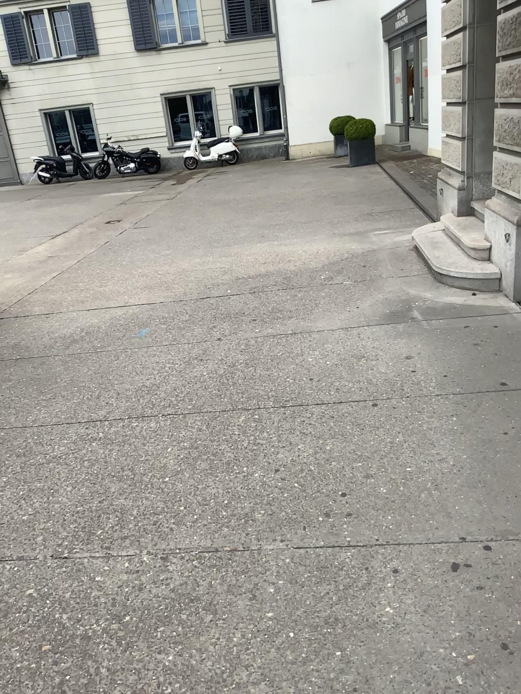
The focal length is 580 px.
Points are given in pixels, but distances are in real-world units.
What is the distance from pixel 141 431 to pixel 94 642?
135 centimetres

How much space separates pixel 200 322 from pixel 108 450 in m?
1.80

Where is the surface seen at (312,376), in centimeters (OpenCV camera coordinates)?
(32, 23, 350)

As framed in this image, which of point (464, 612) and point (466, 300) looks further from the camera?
point (466, 300)

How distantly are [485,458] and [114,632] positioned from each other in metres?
1.67

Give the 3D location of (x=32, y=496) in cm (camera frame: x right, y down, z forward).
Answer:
(-108, 74, 273)

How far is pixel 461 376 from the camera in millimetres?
3234

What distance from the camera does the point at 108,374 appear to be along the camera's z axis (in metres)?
3.93

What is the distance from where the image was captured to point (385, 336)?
3.90 metres

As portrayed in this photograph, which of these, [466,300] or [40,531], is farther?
[466,300]

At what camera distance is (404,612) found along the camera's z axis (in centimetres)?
185

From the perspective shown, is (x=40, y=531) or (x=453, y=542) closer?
(x=453, y=542)

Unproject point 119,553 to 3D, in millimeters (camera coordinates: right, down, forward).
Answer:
(-554, 848, 2285)

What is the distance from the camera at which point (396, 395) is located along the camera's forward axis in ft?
10.3

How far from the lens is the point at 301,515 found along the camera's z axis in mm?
2355

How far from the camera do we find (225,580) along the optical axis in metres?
2.08

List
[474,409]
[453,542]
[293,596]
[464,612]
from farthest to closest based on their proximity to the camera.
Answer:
[474,409]
[453,542]
[293,596]
[464,612]

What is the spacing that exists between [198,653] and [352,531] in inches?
28.9

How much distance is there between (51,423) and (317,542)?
74.4 inches

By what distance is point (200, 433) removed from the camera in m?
3.06

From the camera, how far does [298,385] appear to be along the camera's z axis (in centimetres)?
343

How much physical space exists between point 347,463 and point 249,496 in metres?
0.48

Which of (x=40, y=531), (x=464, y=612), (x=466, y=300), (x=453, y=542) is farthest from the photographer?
(x=466, y=300)
